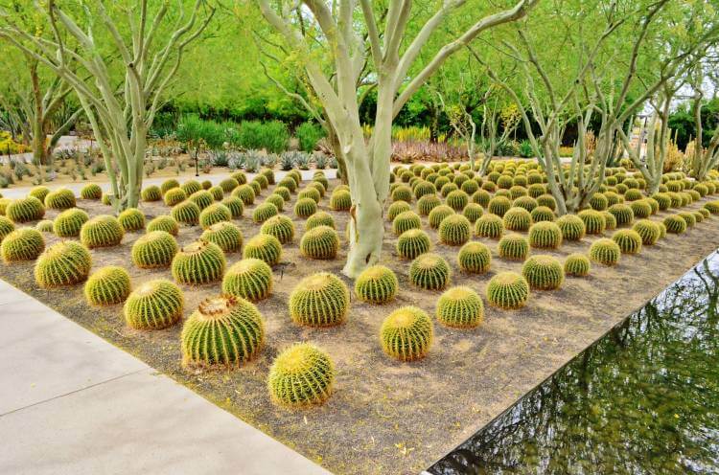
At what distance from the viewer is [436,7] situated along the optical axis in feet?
30.8

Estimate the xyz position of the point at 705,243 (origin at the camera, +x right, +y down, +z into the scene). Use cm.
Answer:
(672, 12, 983)

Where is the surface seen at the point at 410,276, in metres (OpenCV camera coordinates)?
(0.70, 0.53, 6.92)

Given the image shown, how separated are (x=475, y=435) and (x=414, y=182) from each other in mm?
10891

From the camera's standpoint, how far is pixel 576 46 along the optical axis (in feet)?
35.7

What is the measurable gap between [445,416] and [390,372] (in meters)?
0.79

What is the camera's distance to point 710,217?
12.2 m

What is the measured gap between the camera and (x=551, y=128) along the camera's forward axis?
10180 millimetres

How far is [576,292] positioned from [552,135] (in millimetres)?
5736

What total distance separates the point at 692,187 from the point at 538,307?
12750 mm

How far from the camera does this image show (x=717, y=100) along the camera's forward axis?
16609 millimetres

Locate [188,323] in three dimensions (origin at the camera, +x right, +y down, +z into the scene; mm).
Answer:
(-1599, 802, 4723)

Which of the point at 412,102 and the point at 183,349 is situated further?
the point at 412,102

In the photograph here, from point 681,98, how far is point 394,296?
1375cm

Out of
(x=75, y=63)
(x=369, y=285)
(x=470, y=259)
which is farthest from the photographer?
(x=75, y=63)

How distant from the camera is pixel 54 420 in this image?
366 cm

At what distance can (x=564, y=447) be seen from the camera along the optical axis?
3.66 metres

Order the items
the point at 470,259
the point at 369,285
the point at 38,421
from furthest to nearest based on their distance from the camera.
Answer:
the point at 470,259, the point at 369,285, the point at 38,421

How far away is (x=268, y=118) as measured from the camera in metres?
35.5

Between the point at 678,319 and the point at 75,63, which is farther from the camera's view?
the point at 75,63

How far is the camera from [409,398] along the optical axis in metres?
4.20

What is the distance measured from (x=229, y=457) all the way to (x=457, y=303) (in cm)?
304

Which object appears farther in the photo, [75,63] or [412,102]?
[412,102]
